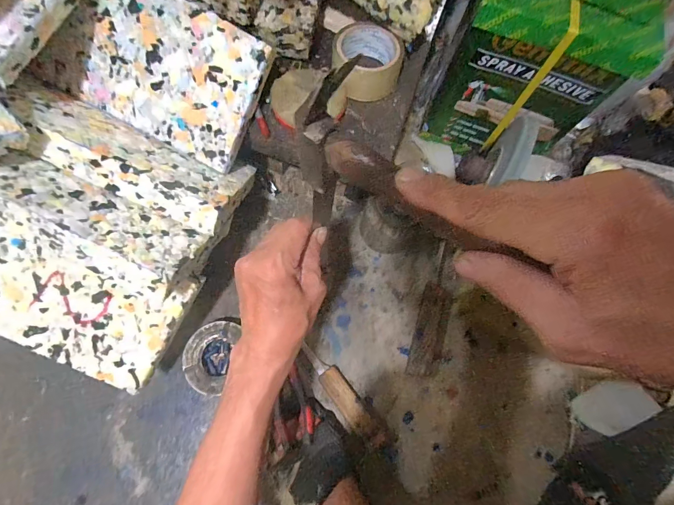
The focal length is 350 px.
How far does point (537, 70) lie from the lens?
20.02 inches

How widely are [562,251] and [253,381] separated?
0.234 meters

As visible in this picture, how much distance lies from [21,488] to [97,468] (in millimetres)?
107

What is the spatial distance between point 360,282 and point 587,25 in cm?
47.4

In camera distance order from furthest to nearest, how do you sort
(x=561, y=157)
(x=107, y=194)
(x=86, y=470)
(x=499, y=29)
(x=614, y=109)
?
(x=561, y=157)
(x=614, y=109)
(x=86, y=470)
(x=499, y=29)
(x=107, y=194)

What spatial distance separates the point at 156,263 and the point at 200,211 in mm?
81

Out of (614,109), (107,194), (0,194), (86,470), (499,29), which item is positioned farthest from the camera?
(614,109)

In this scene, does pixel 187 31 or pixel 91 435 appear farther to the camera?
pixel 91 435

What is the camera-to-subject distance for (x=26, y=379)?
1.769 ft

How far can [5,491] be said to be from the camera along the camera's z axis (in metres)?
0.508

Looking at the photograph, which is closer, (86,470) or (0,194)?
(0,194)

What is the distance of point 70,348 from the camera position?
44.9 centimetres

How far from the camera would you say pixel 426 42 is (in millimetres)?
563

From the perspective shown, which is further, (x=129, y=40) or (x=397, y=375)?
(x=397, y=375)

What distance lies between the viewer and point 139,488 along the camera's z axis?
513mm

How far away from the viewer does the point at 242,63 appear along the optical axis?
1.435ft

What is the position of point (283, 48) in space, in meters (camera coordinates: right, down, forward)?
(-0.078, -0.296, 0.506)

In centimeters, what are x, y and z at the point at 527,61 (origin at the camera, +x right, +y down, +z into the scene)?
(27.3, -27.4, 50.1)

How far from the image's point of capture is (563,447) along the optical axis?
0.571 metres

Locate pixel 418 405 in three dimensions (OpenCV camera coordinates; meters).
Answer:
(0.134, 0.250, 0.572)

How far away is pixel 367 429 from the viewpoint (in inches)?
21.24

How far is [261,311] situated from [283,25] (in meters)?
0.407

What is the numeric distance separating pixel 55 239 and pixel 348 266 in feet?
1.354
